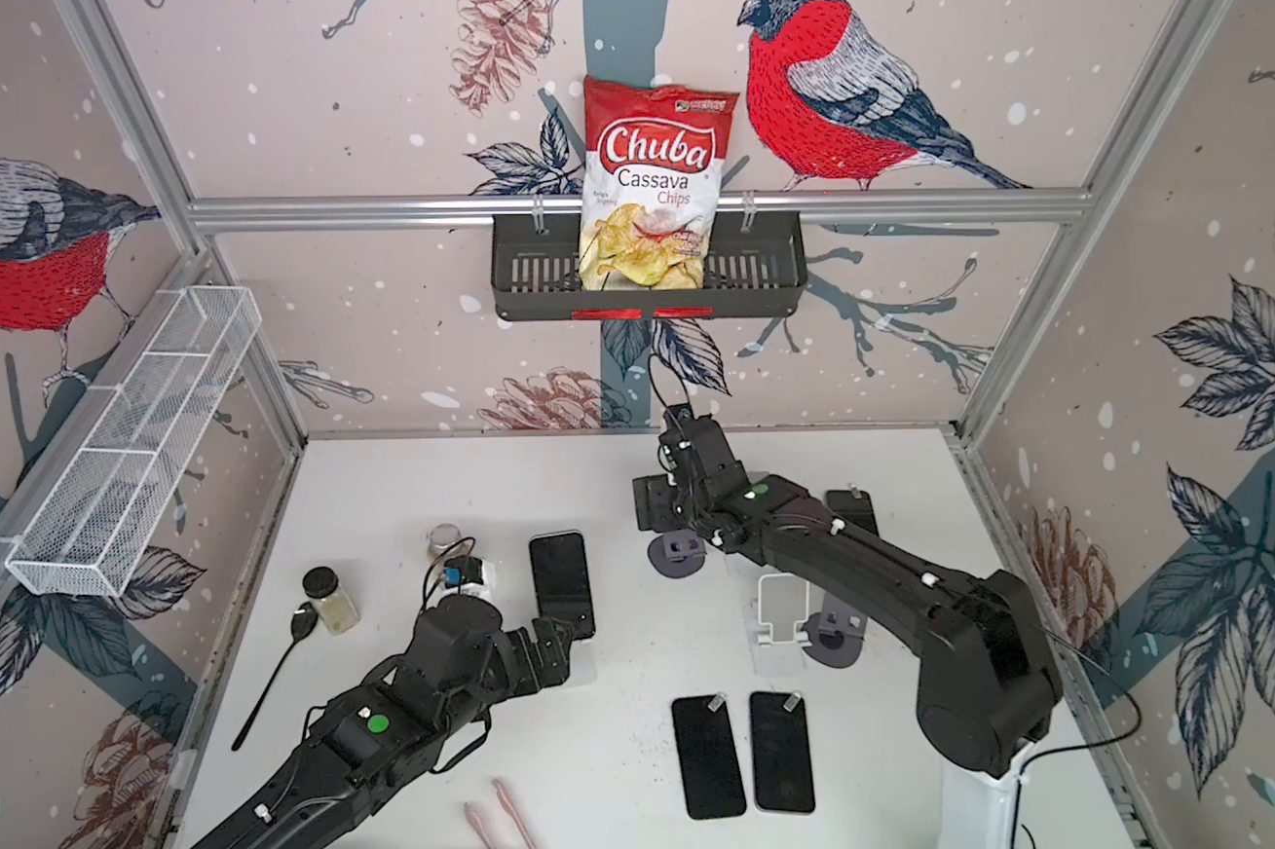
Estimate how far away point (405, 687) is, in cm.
58.3
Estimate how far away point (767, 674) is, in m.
0.939
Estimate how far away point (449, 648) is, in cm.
55.6
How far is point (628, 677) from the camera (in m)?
0.944
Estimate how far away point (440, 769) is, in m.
0.624
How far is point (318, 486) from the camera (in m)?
1.184
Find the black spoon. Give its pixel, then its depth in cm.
(304, 618), 99.4 cm
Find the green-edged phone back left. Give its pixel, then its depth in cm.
(561, 572), 89.9 cm
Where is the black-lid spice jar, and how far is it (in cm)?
(336, 610), 94.3 cm
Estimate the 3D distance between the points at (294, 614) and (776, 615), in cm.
66.5
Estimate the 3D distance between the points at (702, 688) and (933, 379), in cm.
68.5
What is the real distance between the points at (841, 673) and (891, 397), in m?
0.529
